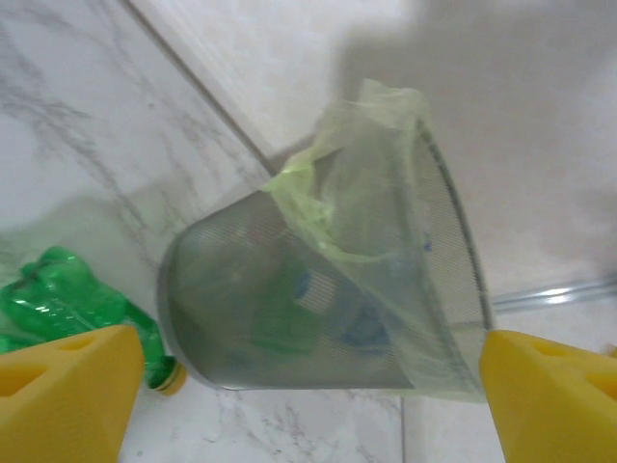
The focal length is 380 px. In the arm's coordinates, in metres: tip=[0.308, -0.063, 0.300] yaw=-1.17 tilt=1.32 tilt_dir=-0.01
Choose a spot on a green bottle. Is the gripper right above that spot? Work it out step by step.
Green bottle: pixel (58, 294)
Where the gripper would land: left of the image
Error right in the image ≈ 0.029 m
Error up in the image ≈ 0.074 m
Image right, in the arm's axes = (cos(yaw), sin(yaw)) = (cos(-1.17), sin(-1.17)) = (0.390, -0.921)
Image up, in the arm's axes = (-sin(yaw), cos(yaw)) = (0.921, 0.390)
Move = error right * image right + error up * image up = 0.029 * (0.390, -0.921) + 0.074 * (0.921, 0.390) = (0.079, 0.002) m
Goal = tip + move = (0.308, -0.063) + (0.079, 0.002) = (0.387, -0.061) m
Length of the move = sqrt(0.079^2 + 0.002^2) = 0.079 m
Lined up (within 0.02 m)? 0.079 >= 0.02, so no
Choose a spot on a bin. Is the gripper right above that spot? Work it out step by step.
Bin: pixel (318, 290)
Where the gripper would land: left of the image
Error right in the image ≈ 0.143 m
Error up in the image ≈ 0.088 m
Image right, in the arm's axes = (cos(yaw), sin(yaw)) = (cos(-1.17), sin(-1.17)) = (0.390, -0.921)
Image up, in the arm's axes = (-sin(yaw), cos(yaw)) = (0.921, 0.390)
Move = error right * image right + error up * image up = 0.143 * (0.390, -0.921) + 0.088 * (0.921, 0.390) = (0.137, -0.097) m
Goal = tip + move = (0.308, -0.063) + (0.137, -0.097) = (0.445, -0.160) m
Length of the move = sqrt(0.137^2 + (-0.097)^2) = 0.168 m
Lined up (within 0.02 m)? 0.168 >= 0.02, so no
